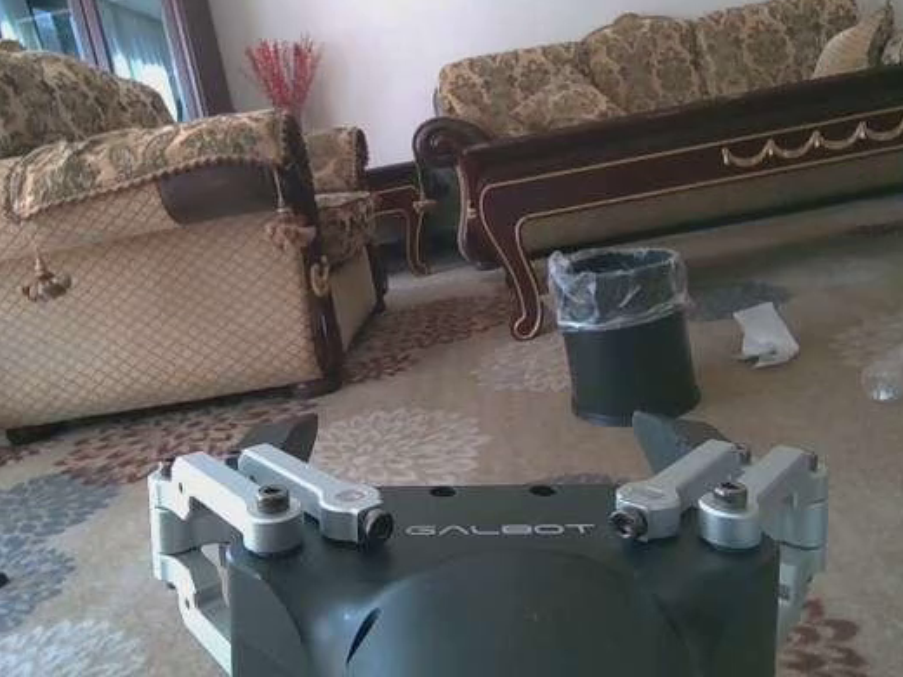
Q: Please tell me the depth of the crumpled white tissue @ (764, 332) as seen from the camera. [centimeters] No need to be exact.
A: 129 centimeters
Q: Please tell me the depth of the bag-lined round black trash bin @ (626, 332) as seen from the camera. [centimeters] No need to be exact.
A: 110 centimeters
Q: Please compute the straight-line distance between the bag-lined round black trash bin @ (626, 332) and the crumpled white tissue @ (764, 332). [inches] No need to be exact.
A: 15 inches
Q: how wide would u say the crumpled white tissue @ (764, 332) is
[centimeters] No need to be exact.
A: 10 centimeters
